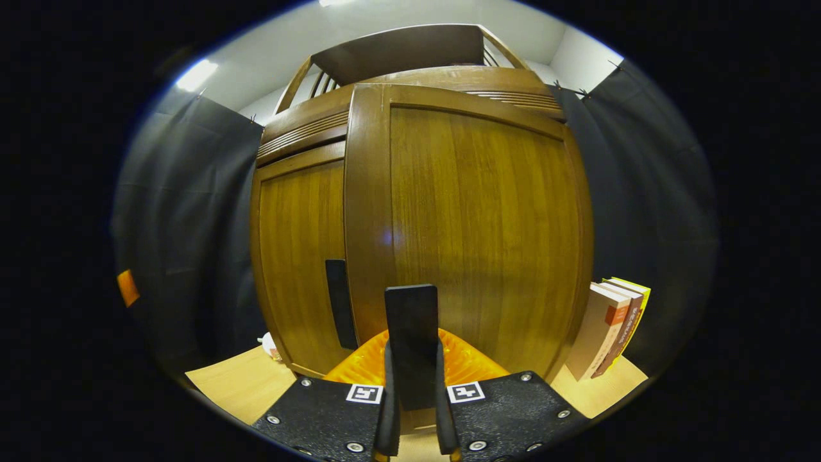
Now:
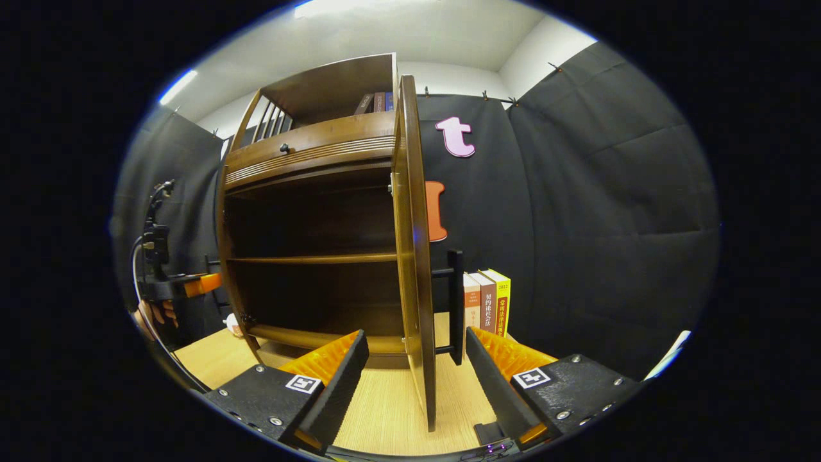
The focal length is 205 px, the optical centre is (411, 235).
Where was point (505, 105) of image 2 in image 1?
[579, 97]
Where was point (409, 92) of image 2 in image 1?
moved
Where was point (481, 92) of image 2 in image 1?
[552, 81]
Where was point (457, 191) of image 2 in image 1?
hidden
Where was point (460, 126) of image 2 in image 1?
hidden
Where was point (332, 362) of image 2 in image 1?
on the gripper
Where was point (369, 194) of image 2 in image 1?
hidden
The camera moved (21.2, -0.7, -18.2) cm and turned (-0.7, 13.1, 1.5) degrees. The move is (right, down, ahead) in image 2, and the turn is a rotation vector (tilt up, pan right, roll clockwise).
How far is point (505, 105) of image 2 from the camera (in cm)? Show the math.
In image 1: (579, 97)
Lens distortion: too large to triangulate
Estimated depth ≈ 100.1 cm
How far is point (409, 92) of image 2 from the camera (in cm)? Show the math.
In image 1: it moved, so can't triangulate
Estimated depth ≈ 14.1 cm
